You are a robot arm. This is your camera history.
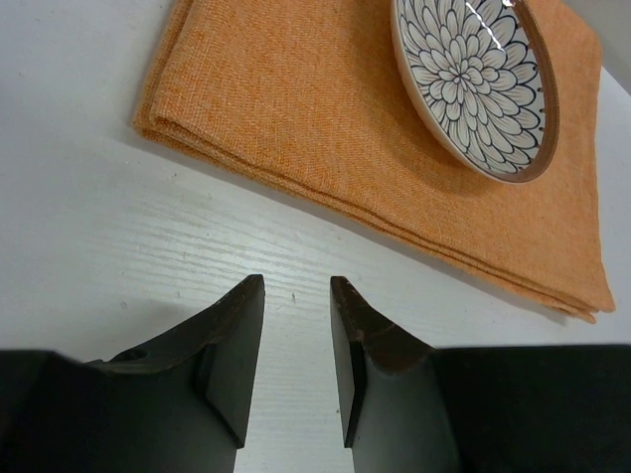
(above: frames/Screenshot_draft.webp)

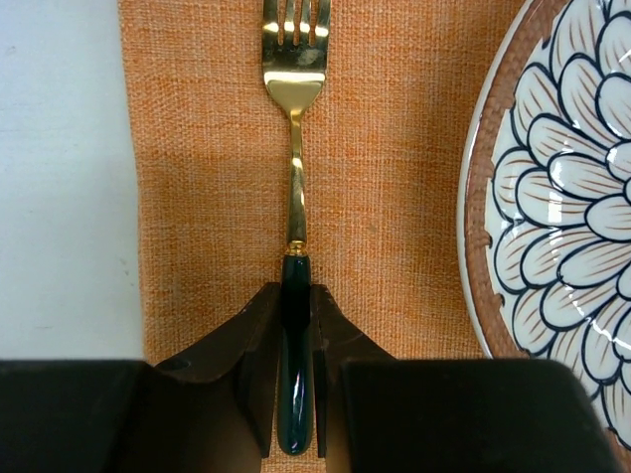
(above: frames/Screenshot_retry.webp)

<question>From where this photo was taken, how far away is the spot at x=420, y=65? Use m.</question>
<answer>0.136</answer>
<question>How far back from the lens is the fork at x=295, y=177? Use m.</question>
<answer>0.141</answer>
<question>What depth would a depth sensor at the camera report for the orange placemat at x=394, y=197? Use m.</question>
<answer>0.146</answer>
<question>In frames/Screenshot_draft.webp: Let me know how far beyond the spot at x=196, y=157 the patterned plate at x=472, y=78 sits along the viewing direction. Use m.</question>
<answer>0.130</answer>
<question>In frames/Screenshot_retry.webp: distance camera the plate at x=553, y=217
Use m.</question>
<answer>0.137</answer>
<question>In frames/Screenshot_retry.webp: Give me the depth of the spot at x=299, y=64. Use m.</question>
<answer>0.133</answer>
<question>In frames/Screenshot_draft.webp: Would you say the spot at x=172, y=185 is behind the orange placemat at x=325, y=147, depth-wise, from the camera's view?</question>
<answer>no</answer>
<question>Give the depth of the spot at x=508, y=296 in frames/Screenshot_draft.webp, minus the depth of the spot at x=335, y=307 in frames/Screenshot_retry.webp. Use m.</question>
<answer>0.231</answer>
